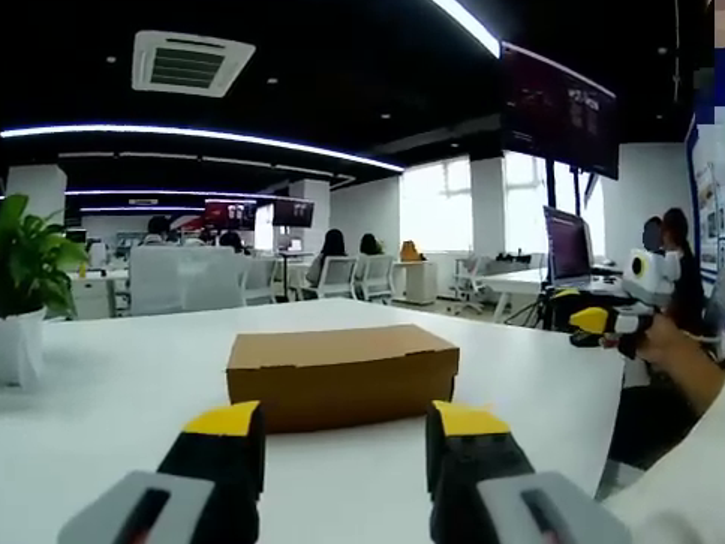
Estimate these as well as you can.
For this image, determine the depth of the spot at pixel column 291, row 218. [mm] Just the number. 3859
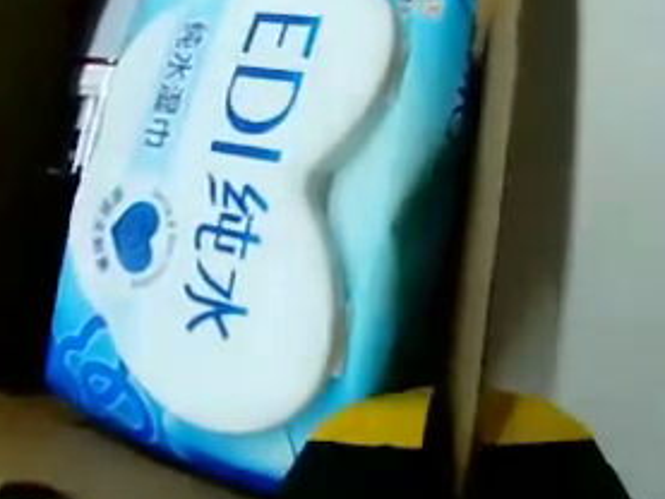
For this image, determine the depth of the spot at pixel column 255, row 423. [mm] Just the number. 105
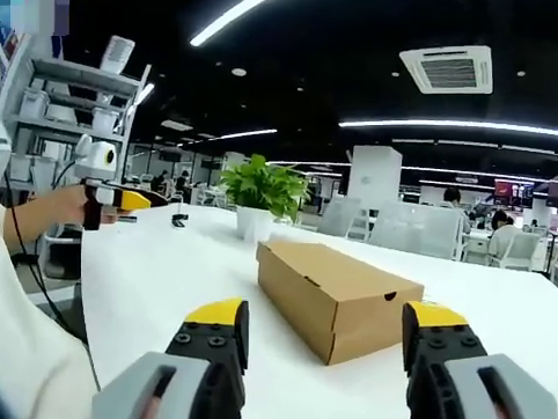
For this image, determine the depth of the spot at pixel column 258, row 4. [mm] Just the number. 1626
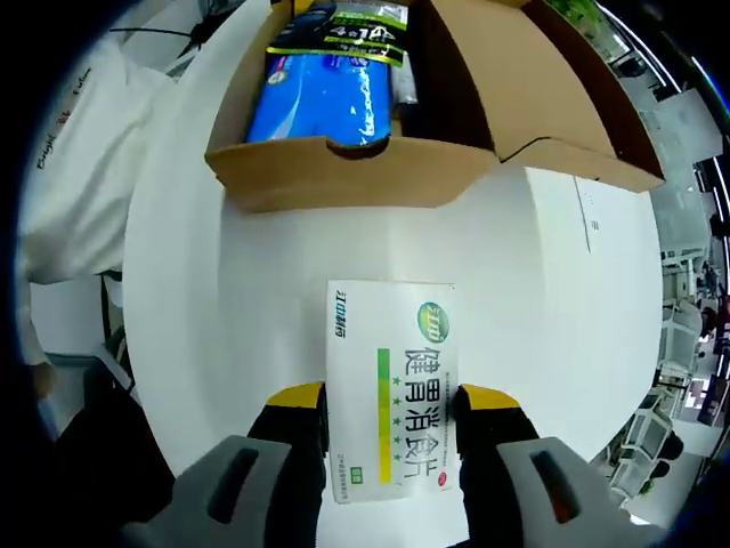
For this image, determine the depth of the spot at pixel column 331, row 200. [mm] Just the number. 163
